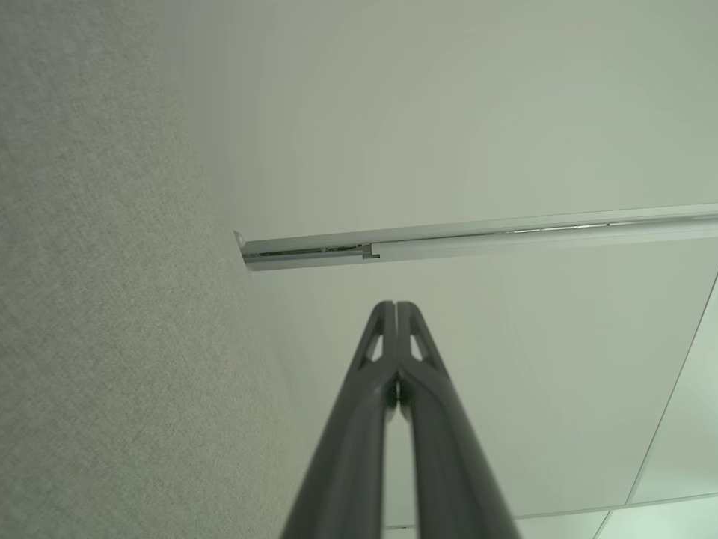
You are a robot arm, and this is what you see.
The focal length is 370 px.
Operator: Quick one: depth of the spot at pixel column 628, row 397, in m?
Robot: 0.919 metres.
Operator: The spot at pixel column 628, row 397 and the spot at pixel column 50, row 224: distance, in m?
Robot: I get 1.216 metres.
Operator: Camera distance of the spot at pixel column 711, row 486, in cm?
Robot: Somewhere near 110.8 centimetres.
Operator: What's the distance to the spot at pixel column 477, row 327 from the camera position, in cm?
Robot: I'd say 83.5 centimetres.
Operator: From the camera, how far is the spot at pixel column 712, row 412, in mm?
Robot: Somewhere near 930 millimetres.
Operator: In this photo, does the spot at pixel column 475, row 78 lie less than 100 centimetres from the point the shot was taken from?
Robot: yes
